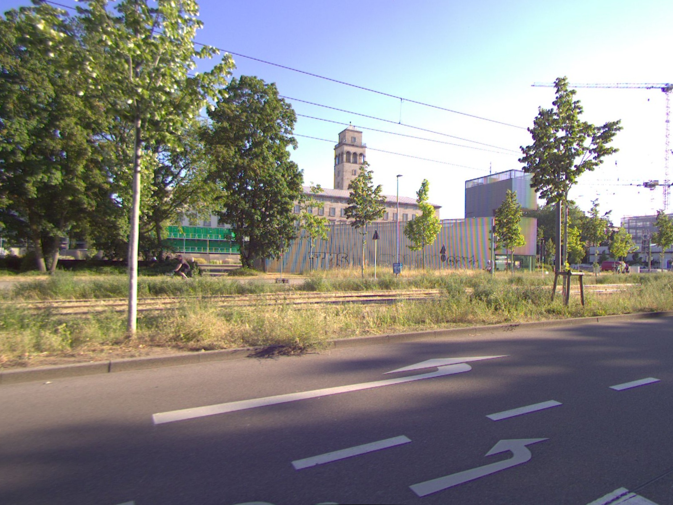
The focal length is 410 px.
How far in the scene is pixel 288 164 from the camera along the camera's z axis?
38585 millimetres

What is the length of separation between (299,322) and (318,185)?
95.1ft

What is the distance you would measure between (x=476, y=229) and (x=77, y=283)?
46.3 meters

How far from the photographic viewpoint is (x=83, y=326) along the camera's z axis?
21.5ft

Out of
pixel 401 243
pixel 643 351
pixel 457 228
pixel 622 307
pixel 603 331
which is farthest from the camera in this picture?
pixel 457 228

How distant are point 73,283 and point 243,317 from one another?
7.76 metres

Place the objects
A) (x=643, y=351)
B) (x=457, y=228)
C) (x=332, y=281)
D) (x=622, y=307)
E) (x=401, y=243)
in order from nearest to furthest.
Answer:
(x=643, y=351) → (x=622, y=307) → (x=332, y=281) → (x=401, y=243) → (x=457, y=228)

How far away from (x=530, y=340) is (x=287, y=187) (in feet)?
99.0

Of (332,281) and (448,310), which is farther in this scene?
(332,281)

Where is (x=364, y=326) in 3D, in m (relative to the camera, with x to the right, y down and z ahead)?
(0.50, 1.27, 7.38)

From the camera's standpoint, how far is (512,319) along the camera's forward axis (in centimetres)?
831

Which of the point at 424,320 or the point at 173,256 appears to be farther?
the point at 173,256

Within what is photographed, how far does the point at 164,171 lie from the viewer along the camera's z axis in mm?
35691

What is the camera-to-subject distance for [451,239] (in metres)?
50.0

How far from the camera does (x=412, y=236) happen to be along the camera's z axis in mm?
40754

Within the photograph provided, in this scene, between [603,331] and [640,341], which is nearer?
[640,341]

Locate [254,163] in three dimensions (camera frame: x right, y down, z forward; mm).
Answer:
(-6148, -6438, 31900)

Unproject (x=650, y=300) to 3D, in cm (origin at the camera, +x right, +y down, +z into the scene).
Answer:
(928, 137, 1168)

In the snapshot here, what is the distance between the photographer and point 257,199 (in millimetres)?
40012

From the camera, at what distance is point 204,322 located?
6.65 metres

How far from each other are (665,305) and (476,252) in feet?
135

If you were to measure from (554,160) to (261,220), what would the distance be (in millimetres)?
26373

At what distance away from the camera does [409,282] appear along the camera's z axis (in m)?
19.4
